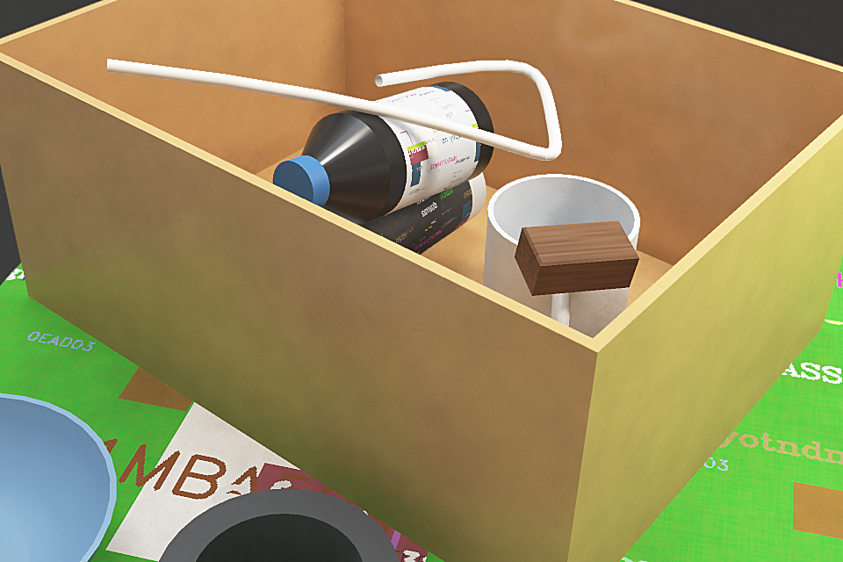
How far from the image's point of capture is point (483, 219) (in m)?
0.832

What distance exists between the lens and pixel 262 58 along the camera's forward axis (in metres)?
0.829

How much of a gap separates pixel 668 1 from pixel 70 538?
7.730ft

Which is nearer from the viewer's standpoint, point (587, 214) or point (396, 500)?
point (396, 500)

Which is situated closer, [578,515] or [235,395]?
[578,515]

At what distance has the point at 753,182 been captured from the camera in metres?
0.723

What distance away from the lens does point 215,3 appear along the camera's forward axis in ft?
2.537

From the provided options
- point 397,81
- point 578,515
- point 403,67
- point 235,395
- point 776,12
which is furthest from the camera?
point 776,12

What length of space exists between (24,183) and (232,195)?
0.190 m

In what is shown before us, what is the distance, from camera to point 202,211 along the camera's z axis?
1.913ft

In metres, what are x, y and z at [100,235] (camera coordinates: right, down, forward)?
(-0.177, -0.025, 0.659)

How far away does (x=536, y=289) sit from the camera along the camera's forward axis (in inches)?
24.35

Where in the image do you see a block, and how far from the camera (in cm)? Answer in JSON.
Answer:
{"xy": [575, 257], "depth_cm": 61.4}

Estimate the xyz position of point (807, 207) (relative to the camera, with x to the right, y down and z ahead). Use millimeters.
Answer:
(197, -37, 609)

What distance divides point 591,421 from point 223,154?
0.438 meters

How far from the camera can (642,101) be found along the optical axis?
74.8cm

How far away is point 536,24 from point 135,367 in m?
0.334

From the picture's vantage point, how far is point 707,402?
1.982ft
